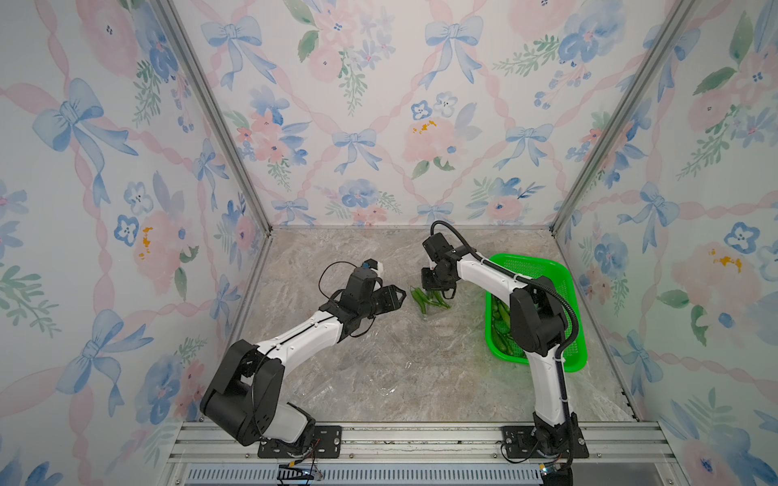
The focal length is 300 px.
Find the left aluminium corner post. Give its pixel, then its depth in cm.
(183, 33), 74.0 cm
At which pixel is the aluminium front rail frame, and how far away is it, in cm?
(362, 443), 77.4 cm
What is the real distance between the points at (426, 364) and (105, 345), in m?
0.722
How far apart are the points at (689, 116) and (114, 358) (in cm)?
134.4
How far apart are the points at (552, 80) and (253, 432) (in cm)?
107.1
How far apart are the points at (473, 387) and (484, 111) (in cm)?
81.0
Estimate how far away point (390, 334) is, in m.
0.946
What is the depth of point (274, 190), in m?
1.125
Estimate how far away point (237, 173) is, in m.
1.026
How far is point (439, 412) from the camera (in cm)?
80.7
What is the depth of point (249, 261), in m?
1.159
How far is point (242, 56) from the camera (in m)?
0.795
